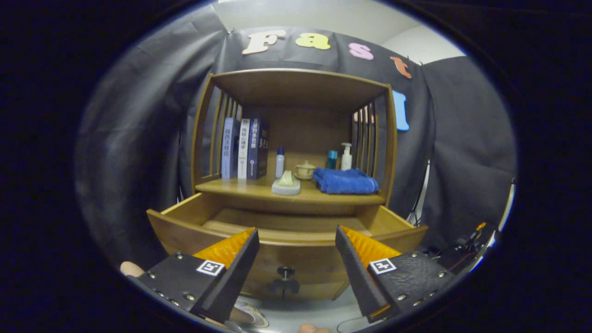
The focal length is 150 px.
**Question:** Is the spot at column 392, row 128 less than 75 centimetres away from where the picture was taken?
(1) Yes
(2) No
**Answer:** (1)

**Question:** Along the viewing direction, how far away is the spot at column 226, row 150?
(1) 204.8 centimetres
(2) 49.7 centimetres
(3) 100.9 centimetres
(4) 415.7 centimetres
**Answer:** (2)

**Question:** The spot at column 237, row 185 and the spot at column 276, row 212: which one is nearer to the camera?
(1) the spot at column 276, row 212
(2) the spot at column 237, row 185
**Answer:** (2)

**Question:** Could you estimate how far the spot at column 273, row 74 is from the camera?
(1) 11.5 centimetres
(2) 34.4 centimetres
(3) 59.4 centimetres
(4) 19.9 centimetres
**Answer:** (2)

**Question:** I'd like the distance from the camera to the spot at column 397, row 83.
(1) 121.4 centimetres
(2) 67.7 centimetres
**Answer:** (2)

**Question:** Give me the depth of the spot at column 212, row 139.
(1) 63.3 centimetres
(2) 141.6 centimetres
(3) 42.4 centimetres
(4) 94.7 centimetres
**Answer:** (3)

